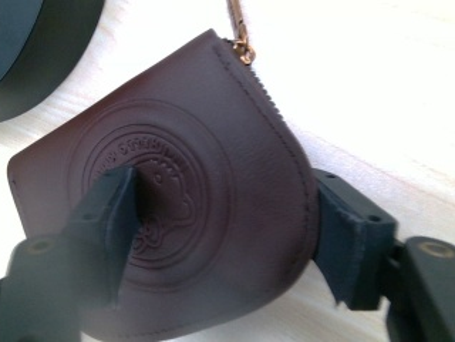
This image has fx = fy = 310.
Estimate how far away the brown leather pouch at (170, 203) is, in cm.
10.4
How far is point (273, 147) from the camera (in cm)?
9.3
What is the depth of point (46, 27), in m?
0.111
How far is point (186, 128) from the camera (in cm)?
9.9
